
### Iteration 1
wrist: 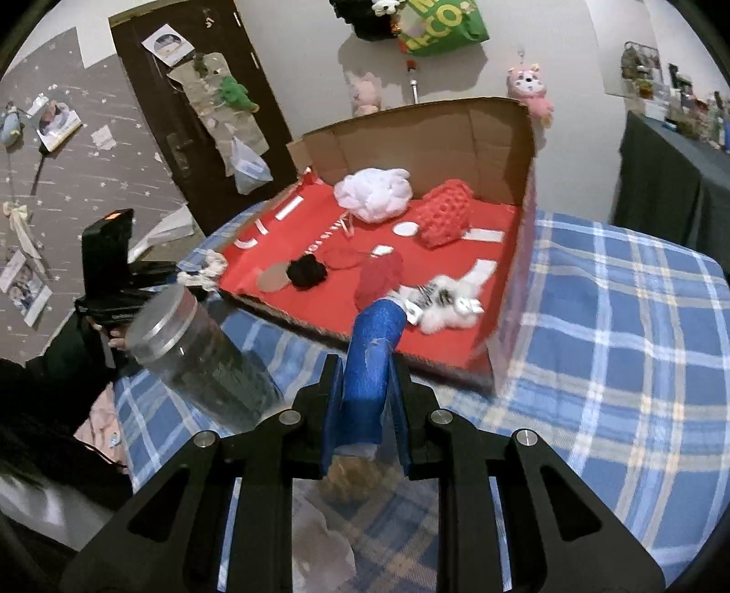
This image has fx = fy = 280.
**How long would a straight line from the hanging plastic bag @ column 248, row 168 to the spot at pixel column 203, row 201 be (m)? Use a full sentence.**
The distance from the hanging plastic bag @ column 248, row 168 to the spot at pixel column 203, row 201 is 0.30 m.


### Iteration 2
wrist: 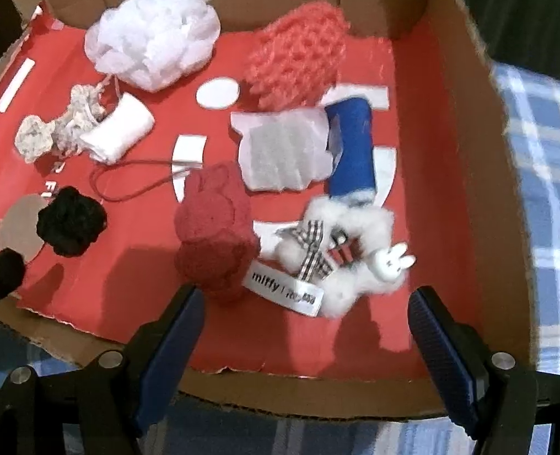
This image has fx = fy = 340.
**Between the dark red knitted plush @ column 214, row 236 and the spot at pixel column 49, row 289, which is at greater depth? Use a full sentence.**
Between the dark red knitted plush @ column 214, row 236 and the spot at pixel column 49, row 289, the one lying at greater depth is the spot at pixel column 49, row 289.

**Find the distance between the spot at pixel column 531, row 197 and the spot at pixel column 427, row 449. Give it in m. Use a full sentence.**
The spot at pixel column 531, row 197 and the spot at pixel column 427, row 449 are 0.16 m apart.

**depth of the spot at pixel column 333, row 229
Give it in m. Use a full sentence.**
In camera coordinates, the spot at pixel column 333, row 229 has a depth of 0.16 m.

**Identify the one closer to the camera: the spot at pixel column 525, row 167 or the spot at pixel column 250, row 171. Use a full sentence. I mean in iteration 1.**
Between the spot at pixel column 525, row 167 and the spot at pixel column 250, row 171, the one that comes first in depth is the spot at pixel column 525, row 167.

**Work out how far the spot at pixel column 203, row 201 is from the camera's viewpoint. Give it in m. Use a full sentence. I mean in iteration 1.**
Seen from the camera, the spot at pixel column 203, row 201 lies at a depth of 1.24 m.

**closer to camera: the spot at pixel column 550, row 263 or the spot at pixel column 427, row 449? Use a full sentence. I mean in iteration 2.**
In the comparison between the spot at pixel column 550, row 263 and the spot at pixel column 427, row 449, the closer to the camera is the spot at pixel column 427, row 449.

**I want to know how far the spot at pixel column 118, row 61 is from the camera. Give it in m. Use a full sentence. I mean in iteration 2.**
The spot at pixel column 118, row 61 is at a depth of 0.19 m.

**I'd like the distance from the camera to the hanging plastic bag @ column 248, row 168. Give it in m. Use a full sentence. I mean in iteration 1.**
Measured from the camera, the hanging plastic bag @ column 248, row 168 is 1.29 m away.

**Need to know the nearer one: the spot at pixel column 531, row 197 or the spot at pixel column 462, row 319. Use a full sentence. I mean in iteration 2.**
When the spot at pixel column 531, row 197 and the spot at pixel column 462, row 319 are compared by distance to the camera, the closer is the spot at pixel column 462, row 319.

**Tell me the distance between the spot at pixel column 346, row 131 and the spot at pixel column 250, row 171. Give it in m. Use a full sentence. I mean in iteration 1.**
Measured in 3D, the distance from the spot at pixel column 346, row 131 to the spot at pixel column 250, row 171 is 1.15 m.

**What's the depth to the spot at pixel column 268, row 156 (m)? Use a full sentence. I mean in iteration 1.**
In camera coordinates, the spot at pixel column 268, row 156 has a depth of 1.50 m.

